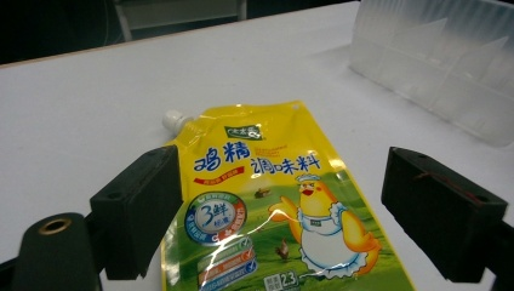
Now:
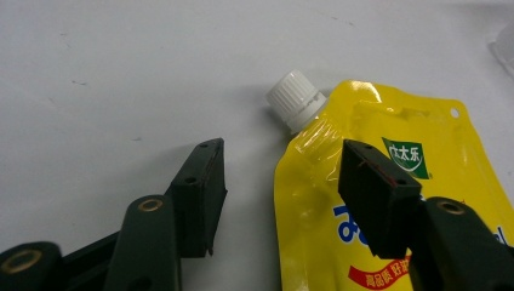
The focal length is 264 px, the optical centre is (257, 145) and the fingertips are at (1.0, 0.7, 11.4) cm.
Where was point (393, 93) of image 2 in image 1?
[241, 107]
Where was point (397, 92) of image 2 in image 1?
[245, 106]
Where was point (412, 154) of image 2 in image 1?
[249, 130]
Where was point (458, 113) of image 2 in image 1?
[298, 106]
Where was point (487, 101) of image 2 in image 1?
[341, 96]
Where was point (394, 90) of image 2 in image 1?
[243, 105]
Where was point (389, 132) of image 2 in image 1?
[232, 123]
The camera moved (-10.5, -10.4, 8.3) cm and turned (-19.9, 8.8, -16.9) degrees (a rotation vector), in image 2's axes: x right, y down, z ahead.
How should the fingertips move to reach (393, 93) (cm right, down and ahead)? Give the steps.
Same point in image 1: (241, 107)
Lens distortion: small
Corrected for the turn = (241, 107) rotated by (19.9, -8.8, 16.9) degrees = (224, -7)
Shift in x = 224 − 393 = -169 px
Pixels from centre = 224 − 257 = -33 px
Depth = (focal length × move right − pixels from centre × move ahead) ÷ shift = (264 × (-10.5) − (-33) × 8.3) ÷ (-169) = (-2772 − (-273.9)) ÷ (-169) = -2498.1 ÷ (-169) = 14.8 cm
Right of the camera = (x − centre x) × depth ÷ focal length = (393 − 257) × 14.8 ÷ 264 = 7.6 cm
Down from the camera = (y − centre y) × depth ÷ focal length = (93 − 145) × 14.8 ÷ 264 = -2.9 cm
From the fingertips = (right, down, depth) − fingertips = (7.6, -2.9, 14.8) − (1.0, 0.7, 11.4) = (6.6, -3.6, 3.4) cm
Between the fingers? no
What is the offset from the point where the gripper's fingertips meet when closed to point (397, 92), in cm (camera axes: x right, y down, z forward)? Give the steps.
Same point in image 1: (245, 106)
Lens distortion: small
Corrected for the turn = (245, 106) rotated by (19.9, -8.8, 16.9) degrees = (228, -6)
Shift in x = 228 − 397 = -169 px
Pixels from centre = 228 − 257 = -29 px
Depth = (focal length × move right − pixels from centre × move ahead) ÷ shift = (264 × (-10.5) − (-29) × 8.3) ÷ (-169) = (-2772 − (-240.7)) ÷ (-169) = -2531.3 ÷ (-169) = 15.0 cm
Right of the camera = (x − centre x) × depth ÷ focal length = (397 − 257) × 15.0 ÷ 264 = 8.0 cm
Down from the camera = (y − centre y) × depth ÷ focal length = (92 − 145) × 15.0 ÷ 264 = -3.0 cm
From the fingertips = (right, down, depth) − fingertips = (8.0, -3.0, 15.0) − (1.0, 0.7, 11.4) = (7.0, -3.7, 3.6) cm
Between the fingers? no
